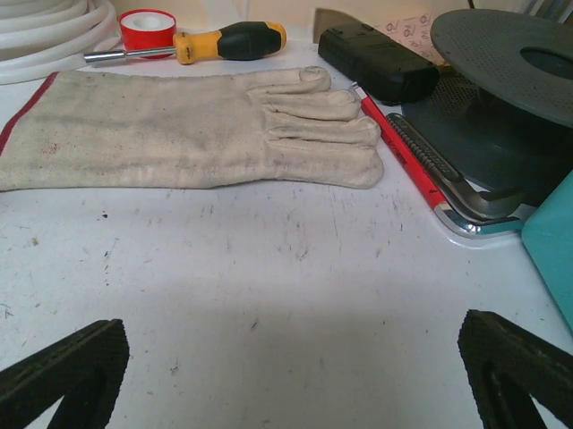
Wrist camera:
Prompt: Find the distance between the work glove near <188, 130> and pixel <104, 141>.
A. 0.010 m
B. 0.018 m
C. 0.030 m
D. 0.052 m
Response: D

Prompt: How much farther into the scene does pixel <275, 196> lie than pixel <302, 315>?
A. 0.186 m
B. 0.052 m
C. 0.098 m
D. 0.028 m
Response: B

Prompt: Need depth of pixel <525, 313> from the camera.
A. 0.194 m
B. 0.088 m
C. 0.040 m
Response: A

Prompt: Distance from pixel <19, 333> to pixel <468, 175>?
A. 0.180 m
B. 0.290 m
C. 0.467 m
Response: B

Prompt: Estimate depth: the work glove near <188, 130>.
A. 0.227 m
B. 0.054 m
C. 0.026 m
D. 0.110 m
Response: A

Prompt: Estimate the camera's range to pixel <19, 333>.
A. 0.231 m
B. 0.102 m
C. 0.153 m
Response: C

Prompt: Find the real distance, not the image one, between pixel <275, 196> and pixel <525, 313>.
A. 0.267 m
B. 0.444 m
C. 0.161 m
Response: C

